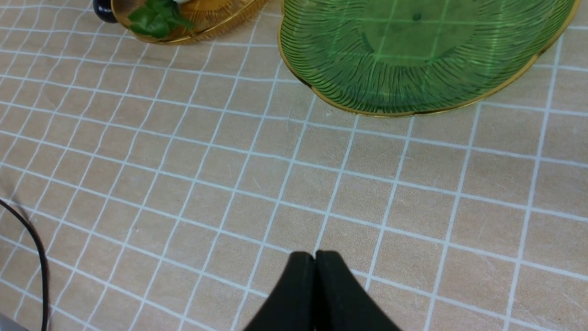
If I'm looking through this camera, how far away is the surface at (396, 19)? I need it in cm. 36.1 centimetres
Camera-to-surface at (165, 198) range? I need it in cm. 42.1 centimetres
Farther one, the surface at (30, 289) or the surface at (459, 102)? The surface at (30, 289)
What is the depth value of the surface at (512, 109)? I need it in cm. 30.7 centimetres
